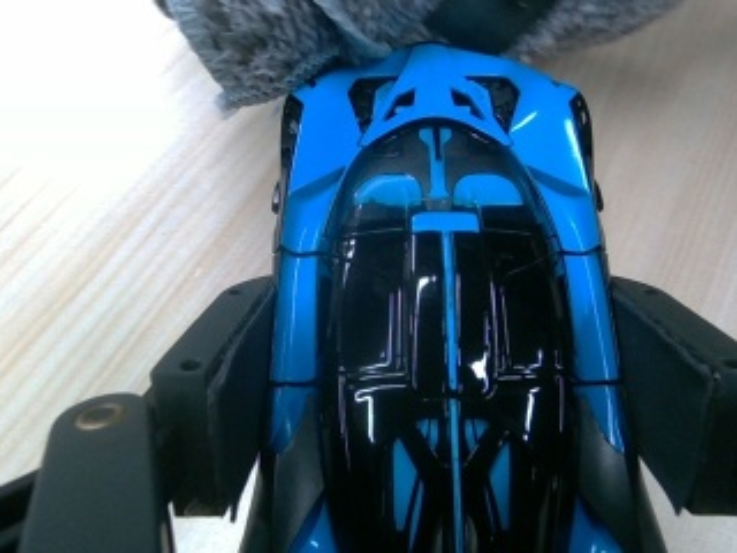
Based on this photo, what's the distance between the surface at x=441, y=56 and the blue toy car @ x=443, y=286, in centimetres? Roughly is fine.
6 centimetres
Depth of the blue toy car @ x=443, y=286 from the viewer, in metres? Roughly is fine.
0.08 metres
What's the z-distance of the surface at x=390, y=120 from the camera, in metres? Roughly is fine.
0.10 metres
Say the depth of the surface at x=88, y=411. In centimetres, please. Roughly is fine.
6 centimetres
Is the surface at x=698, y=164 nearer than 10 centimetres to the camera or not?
No
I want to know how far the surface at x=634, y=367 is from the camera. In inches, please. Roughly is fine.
3 inches
